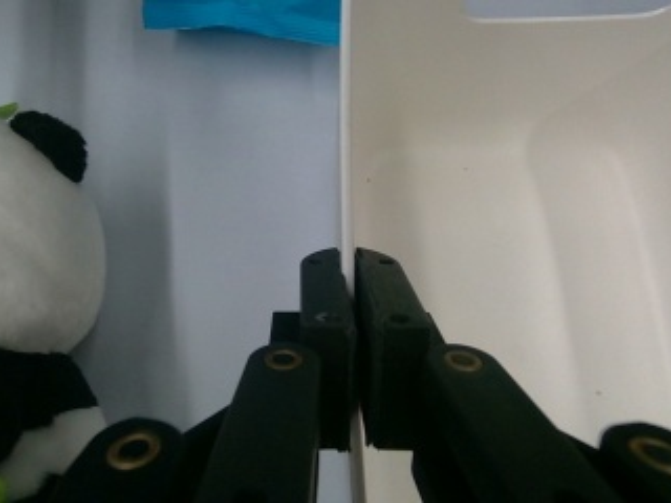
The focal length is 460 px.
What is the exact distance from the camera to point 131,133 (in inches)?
9.95

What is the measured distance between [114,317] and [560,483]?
0.738 feet

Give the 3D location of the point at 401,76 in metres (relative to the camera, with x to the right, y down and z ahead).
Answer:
(0.031, -0.082, 0.217)

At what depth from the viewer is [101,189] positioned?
0.24 m

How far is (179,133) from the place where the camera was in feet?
0.84

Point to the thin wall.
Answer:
(344, 158)

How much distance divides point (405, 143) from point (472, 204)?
49mm

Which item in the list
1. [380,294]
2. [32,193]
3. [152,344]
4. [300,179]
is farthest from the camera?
[300,179]

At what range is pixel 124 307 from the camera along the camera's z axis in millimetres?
229

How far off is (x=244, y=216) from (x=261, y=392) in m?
0.19

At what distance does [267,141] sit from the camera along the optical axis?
0.843 feet

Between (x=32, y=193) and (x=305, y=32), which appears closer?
(x=32, y=193)

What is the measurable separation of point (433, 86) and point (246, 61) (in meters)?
0.11

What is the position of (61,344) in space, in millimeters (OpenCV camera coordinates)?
(-109, 37, 173)

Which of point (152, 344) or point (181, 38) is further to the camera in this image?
point (181, 38)

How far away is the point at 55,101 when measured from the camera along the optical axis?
0.25 metres

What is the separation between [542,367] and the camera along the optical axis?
231 millimetres

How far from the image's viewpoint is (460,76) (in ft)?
0.72
